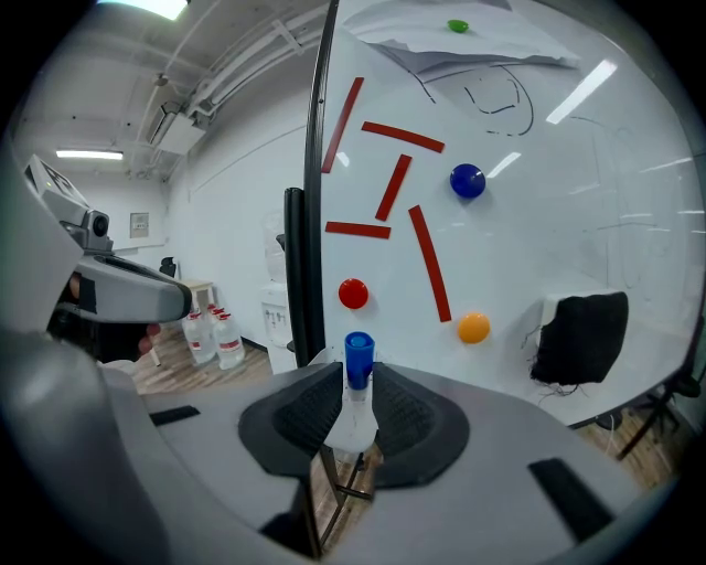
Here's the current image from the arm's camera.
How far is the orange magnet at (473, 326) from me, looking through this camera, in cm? about 12.6 cm
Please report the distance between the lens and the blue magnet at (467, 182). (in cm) about 10.6 cm
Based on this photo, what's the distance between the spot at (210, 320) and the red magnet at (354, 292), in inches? about 94.0 in
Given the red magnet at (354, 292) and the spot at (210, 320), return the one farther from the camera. the spot at (210, 320)
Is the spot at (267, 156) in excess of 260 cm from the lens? no
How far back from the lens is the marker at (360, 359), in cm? about 10.2 cm
